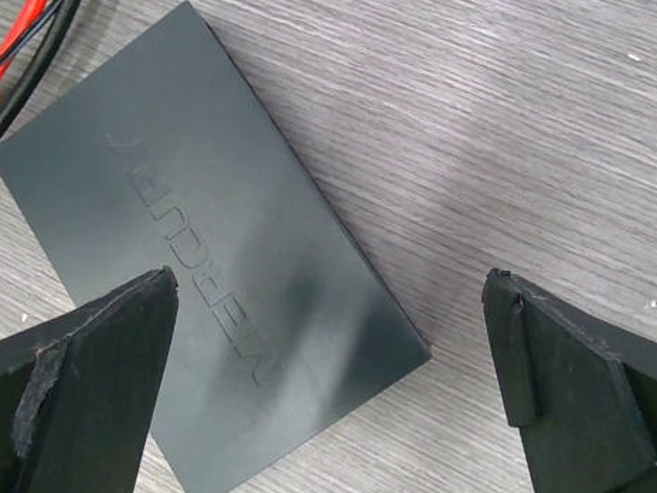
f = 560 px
Say the depth of the spot at pixel (x=333, y=353). In inches, please. Digits only.

7.5

If I'm looking through this camera, how far away is the spot at pixel (x=268, y=377) in inches? Digits only.

7.6

Estimate the real-world distance between the spot at pixel (x=333, y=353) and the spot at pixel (x=145, y=208). In inches, please. Digits only.

3.4

Taking depth into account, what's the distance between the spot at pixel (x=268, y=377) and the spot at pixel (x=336, y=337) in inches? Digits only.

1.1

Find the distance between the spot at pixel (x=336, y=337) and the camera. In inches, please. Digits only.

7.5

